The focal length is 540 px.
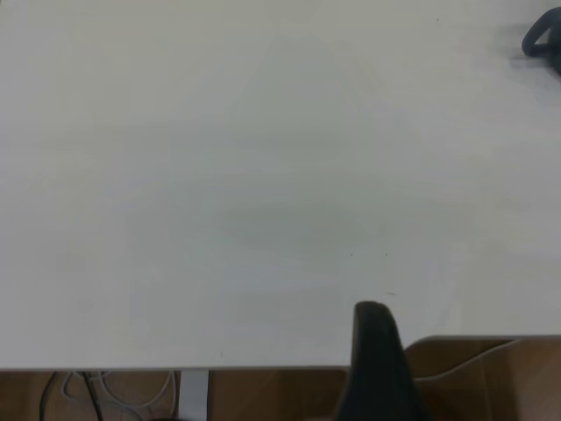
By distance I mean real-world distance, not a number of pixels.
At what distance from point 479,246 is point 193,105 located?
315 millimetres

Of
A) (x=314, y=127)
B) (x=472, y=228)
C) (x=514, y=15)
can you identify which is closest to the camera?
(x=472, y=228)

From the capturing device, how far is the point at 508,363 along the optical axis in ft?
4.207

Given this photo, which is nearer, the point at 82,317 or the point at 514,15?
the point at 82,317

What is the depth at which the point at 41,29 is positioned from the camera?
23.51 inches

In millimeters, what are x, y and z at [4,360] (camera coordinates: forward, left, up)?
(455, 236, -120)

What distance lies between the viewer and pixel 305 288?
1.573 ft

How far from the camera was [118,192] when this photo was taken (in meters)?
0.518

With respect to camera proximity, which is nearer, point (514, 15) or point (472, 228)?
point (472, 228)

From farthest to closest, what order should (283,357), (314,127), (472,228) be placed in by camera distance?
(314,127), (472,228), (283,357)

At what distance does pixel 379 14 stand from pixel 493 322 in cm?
35.6

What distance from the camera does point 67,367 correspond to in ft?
1.484

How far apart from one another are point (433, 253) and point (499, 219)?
73mm

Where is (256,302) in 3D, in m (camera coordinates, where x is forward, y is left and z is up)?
(0.474, 0.027, -0.075)

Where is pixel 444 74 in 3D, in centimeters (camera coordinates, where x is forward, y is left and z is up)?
(57.3, -16.8, 15.1)

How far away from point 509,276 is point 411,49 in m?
0.265

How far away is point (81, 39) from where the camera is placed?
591mm

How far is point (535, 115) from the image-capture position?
1.812 ft

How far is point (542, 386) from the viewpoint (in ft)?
4.140

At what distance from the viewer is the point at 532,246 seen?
495 millimetres

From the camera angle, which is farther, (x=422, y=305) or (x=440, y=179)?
(x=440, y=179)

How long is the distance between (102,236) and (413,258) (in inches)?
11.27

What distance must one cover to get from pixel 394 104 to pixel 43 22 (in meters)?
0.396
